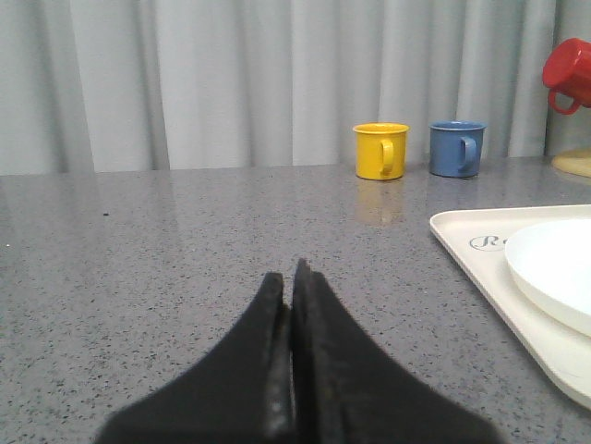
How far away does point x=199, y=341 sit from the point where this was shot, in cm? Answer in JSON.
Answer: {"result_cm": 28.3}
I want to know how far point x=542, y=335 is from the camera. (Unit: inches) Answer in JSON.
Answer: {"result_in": 10.8}
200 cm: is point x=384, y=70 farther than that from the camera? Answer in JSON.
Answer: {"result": false}
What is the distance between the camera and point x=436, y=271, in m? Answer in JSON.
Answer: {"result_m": 0.361}
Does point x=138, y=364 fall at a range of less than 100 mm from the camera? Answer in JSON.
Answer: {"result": false}
